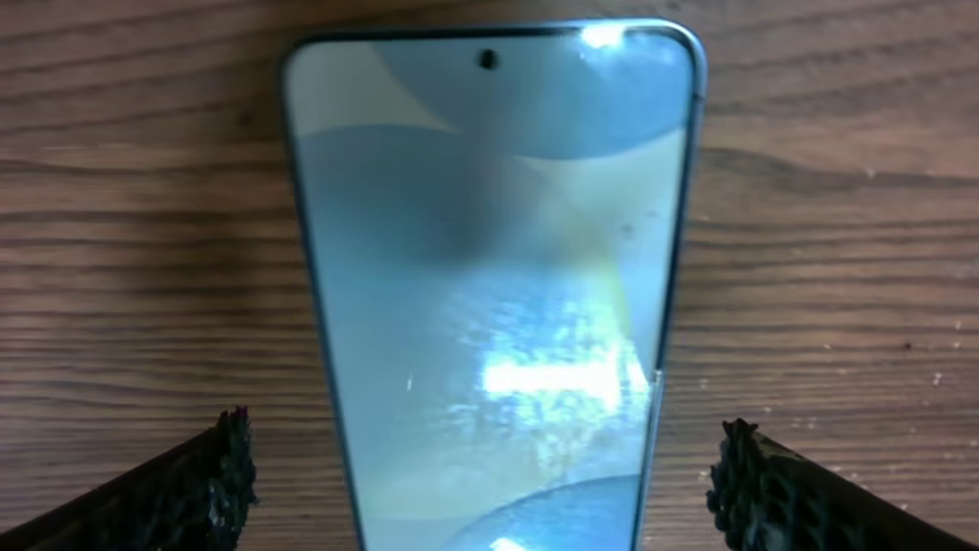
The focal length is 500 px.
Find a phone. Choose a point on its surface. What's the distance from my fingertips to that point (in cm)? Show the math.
Where the fingertips would meet: pixel (486, 452), depth ≈ 9.5 cm
Phone: pixel (491, 143), depth ≈ 9.1 cm
Forward = object depth - fingertip depth = 9.1 - 9.5 = -0.4 cm
Right of the fingertips ≈ 0.1 cm
Down from the fingertips ≈ -5.8 cm
Total distance = √(forward² + right² + down²) = √((-0.4)² + 0.1² + (-5.8)²) = 5.8 cm
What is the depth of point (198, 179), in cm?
10.2
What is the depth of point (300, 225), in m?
0.101
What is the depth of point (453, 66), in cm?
8.6
